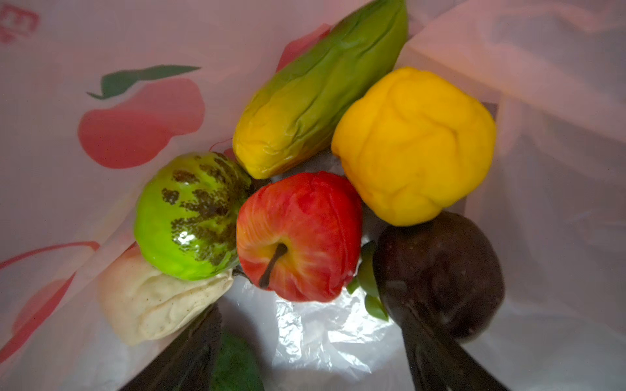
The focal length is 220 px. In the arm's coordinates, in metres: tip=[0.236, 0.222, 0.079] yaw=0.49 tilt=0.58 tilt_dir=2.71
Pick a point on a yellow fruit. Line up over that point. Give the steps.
Yellow fruit: at (414, 140)
Going straight down, the gripper lands at: (317, 299)
Error right in the picture: about 0.043 m
Error up in the picture: about 0.069 m
Picture right, in the arm's axes = (cos(yaw), sin(yaw)) = (cos(0.49), sin(0.49)) = (0.882, 0.471)
Picture up, in the arm's axes = (-sin(yaw), cos(yaw)) = (-0.471, 0.882)
Move = error right * picture right + error up * picture up = 0.043 * (0.882, 0.471) + 0.069 * (-0.471, 0.882) = (0.005, 0.081) m
New position = tip + move = (0.236, 0.222) + (0.005, 0.081) = (0.241, 0.303) m
Distance to move = sqrt(0.005^2 + 0.081^2) = 0.081 m
Lined up before the move (within 0.02 m)? 0.081 >= 0.02, so no
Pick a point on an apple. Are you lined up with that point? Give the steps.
Apple: at (301, 219)
Going straight down, the gripper lands at: (317, 299)
Error right in the picture: about -0.006 m
Error up in the picture: about 0.037 m
Picture right, in the arm's axes = (cos(yaw), sin(yaw)) = (cos(0.49), sin(0.49)) = (0.882, 0.471)
Picture up, in the arm's axes = (-sin(yaw), cos(yaw)) = (-0.471, 0.882)
Move = error right * picture right + error up * picture up = -0.006 * (0.882, 0.471) + 0.037 * (-0.471, 0.882) = (-0.023, 0.030) m
New position = tip + move = (0.236, 0.222) + (-0.023, 0.030) = (0.213, 0.252) m
Distance to move = sqrt((-0.023)^2 + 0.030^2) = 0.038 m
Lined up (within 0.02 m)? 0.038 >= 0.02, so no
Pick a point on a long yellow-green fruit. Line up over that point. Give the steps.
Long yellow-green fruit: at (294, 111)
Going straight down, the gripper lands at: (317, 299)
Error right in the picture: about -0.016 m
Error up in the picture: about 0.090 m
Picture right, in the arm's axes = (cos(yaw), sin(yaw)) = (cos(0.49), sin(0.49)) = (0.882, 0.471)
Picture up, in the arm's axes = (-sin(yaw), cos(yaw)) = (-0.471, 0.882)
Move = error right * picture right + error up * picture up = -0.016 * (0.882, 0.471) + 0.090 * (-0.471, 0.882) = (-0.057, 0.072) m
New position = tip + move = (0.236, 0.222) + (-0.057, 0.072) = (0.179, 0.294) m
Distance to move = sqrt((-0.057)^2 + 0.072^2) = 0.092 m
Lined up before the move (within 0.02 m)? 0.092 >= 0.02, so no
